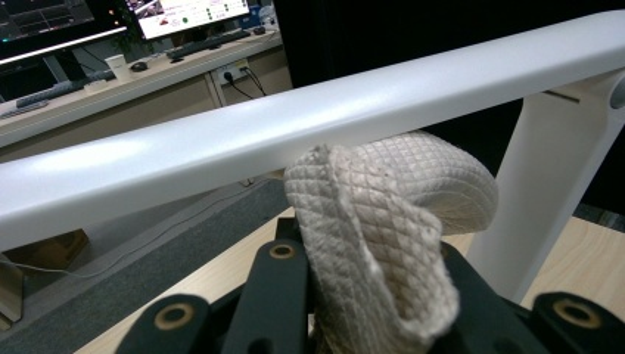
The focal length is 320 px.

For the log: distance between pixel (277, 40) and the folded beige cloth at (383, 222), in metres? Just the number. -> 1.74
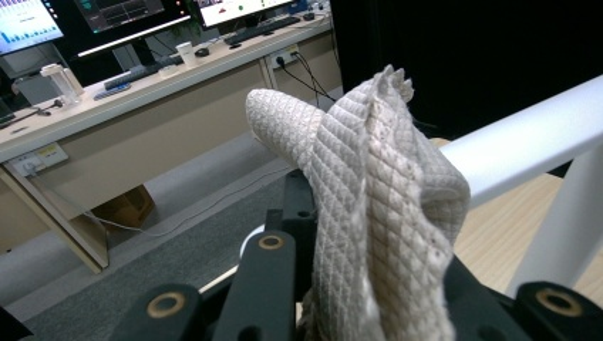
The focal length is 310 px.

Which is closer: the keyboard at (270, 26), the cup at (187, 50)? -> cup
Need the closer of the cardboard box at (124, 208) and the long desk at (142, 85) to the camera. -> long desk
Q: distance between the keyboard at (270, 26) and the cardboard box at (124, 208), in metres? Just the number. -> 1.35
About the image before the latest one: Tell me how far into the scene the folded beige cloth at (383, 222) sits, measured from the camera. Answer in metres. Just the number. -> 0.07
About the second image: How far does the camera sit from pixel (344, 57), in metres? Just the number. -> 1.52
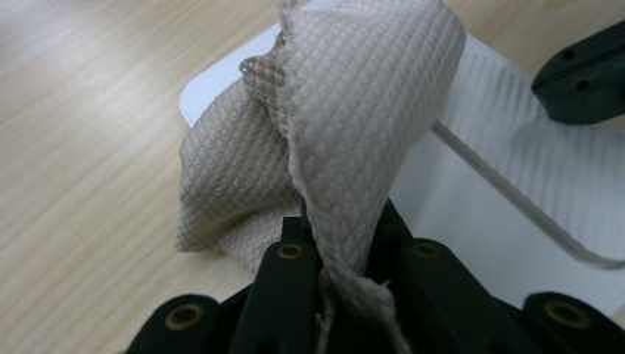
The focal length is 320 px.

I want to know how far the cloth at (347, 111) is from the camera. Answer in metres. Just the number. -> 0.07
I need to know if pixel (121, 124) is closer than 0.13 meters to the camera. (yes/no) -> No
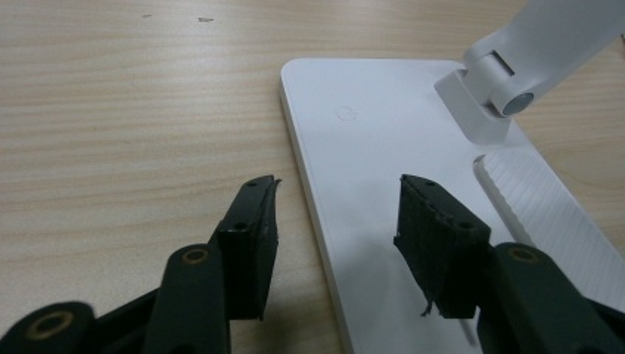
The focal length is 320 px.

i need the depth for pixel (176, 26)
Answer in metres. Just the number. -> 0.19
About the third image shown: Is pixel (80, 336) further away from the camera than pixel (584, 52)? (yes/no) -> Yes
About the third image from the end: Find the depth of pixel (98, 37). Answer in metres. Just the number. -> 1.54
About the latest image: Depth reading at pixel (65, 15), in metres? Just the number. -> 0.17
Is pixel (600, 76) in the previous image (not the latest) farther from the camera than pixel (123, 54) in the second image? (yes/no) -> No
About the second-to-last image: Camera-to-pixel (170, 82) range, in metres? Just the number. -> 0.18
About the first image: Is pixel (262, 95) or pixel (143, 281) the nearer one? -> pixel (143, 281)
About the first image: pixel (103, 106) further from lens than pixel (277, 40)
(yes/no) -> No
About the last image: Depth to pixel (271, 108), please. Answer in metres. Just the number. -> 0.16
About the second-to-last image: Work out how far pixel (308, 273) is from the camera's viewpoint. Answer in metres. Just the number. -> 0.07
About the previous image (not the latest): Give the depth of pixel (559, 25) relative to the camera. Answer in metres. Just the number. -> 0.16
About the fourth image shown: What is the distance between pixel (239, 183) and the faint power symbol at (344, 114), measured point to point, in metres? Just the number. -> 0.06
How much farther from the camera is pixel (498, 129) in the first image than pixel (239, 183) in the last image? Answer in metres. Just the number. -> 0.98
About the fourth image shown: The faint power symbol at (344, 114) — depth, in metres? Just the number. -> 0.16
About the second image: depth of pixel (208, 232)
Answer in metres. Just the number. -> 1.64
